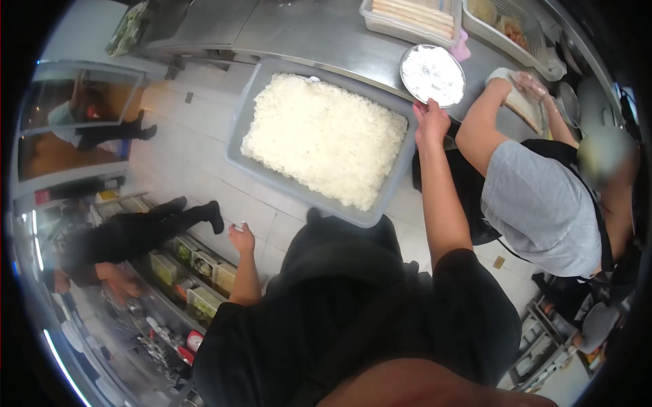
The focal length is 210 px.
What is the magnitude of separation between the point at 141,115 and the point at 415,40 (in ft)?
9.420

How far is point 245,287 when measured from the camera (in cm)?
47.5

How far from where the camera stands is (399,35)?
1.345 feet

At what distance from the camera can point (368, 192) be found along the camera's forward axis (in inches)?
27.69

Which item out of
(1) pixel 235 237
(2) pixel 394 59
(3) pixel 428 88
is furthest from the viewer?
(1) pixel 235 237

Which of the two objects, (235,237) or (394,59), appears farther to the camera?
(235,237)

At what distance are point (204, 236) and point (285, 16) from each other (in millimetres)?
1674

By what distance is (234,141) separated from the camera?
0.692m

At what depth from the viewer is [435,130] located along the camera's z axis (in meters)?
0.366

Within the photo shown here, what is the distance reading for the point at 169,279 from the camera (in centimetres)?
111.3

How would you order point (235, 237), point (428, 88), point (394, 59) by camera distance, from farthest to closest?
point (235, 237), point (394, 59), point (428, 88)

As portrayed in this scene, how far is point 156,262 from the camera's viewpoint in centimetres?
114.0

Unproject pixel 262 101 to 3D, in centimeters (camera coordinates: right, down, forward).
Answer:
(-24.9, -35.6, 69.2)

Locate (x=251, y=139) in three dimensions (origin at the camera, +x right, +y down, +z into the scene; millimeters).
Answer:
(-291, -212, 726)

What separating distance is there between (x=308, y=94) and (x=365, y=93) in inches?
7.60

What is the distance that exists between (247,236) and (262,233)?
1.008 m

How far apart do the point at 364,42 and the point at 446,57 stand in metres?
0.223

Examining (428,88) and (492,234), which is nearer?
(428,88)

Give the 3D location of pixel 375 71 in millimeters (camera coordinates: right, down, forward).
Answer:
(124, -333, 476)

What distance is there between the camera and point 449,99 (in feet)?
1.270

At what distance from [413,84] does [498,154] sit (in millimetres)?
270

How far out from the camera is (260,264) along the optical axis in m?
1.662
